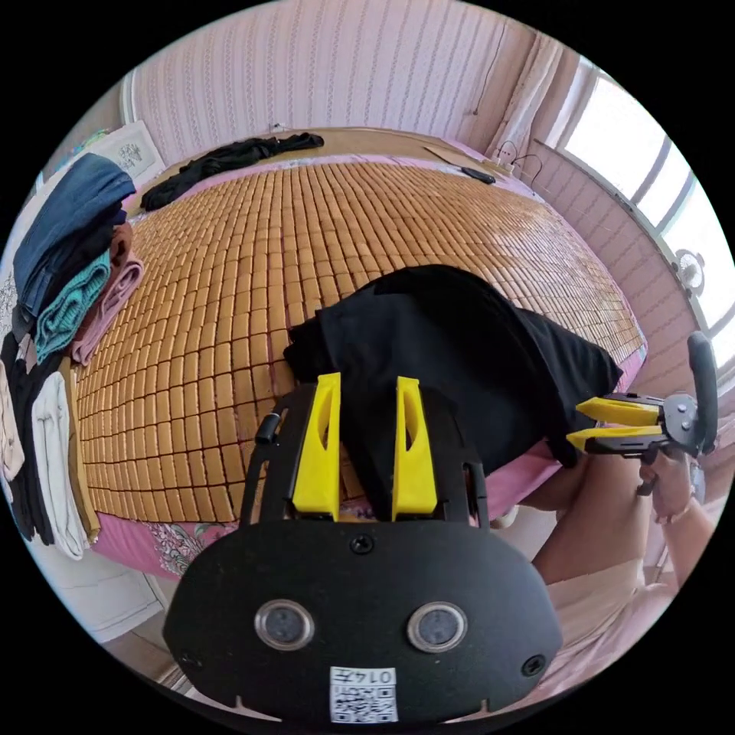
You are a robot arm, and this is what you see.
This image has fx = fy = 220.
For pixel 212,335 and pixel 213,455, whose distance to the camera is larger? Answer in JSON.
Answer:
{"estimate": "pixel 212,335"}
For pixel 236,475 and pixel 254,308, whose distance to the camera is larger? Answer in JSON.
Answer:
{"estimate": "pixel 254,308"}
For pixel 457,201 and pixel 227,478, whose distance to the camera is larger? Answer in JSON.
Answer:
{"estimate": "pixel 457,201"}
